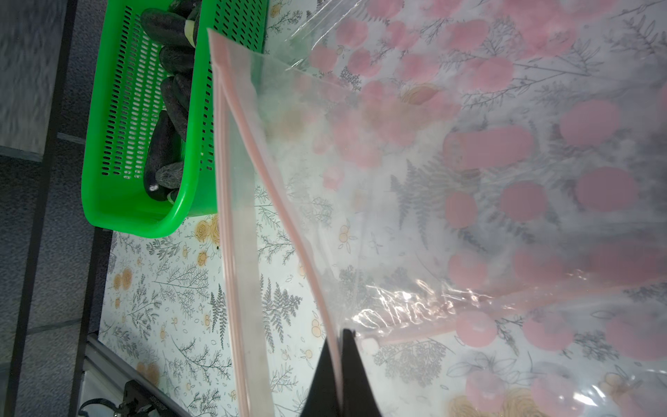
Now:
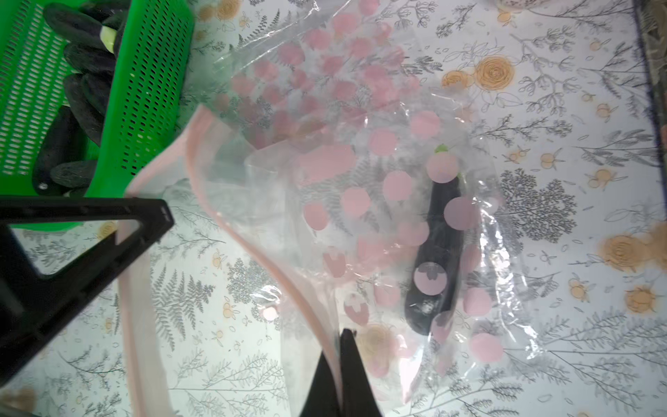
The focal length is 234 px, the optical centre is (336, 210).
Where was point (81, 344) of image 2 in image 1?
[187, 335]
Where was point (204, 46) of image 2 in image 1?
[279, 21]
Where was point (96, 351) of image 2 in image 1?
[199, 344]
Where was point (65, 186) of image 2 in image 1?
[167, 187]
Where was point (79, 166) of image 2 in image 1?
[175, 168]
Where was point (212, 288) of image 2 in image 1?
[298, 299]
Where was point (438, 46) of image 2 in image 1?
out of view
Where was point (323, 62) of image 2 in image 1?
[430, 2]
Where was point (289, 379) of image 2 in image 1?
out of view
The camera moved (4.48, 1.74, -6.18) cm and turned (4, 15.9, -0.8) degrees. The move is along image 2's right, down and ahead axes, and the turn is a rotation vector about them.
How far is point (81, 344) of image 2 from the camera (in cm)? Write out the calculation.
In image 1: (187, 335)
Lens distortion: small, but non-square pixels can throw off triangulation
Depth by eye ~ 31.7 cm
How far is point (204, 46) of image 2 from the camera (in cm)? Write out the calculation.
In image 1: (279, 21)
Lens distortion: small, but non-square pixels can throw off triangulation
Depth by eye ~ 36.0 cm
